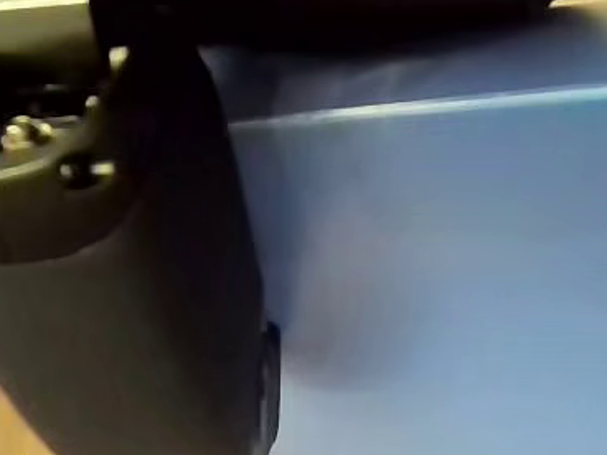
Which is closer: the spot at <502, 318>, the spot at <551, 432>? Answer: Looks like the spot at <502, 318>.
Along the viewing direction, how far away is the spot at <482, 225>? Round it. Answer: The camera is 9 cm from the spot at <482, 225>.
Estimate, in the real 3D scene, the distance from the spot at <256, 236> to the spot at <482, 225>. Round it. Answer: Around 4 cm.
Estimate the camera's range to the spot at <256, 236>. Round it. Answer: Around 10 cm.
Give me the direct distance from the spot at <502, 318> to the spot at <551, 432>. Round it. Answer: Looks like 5 cm.
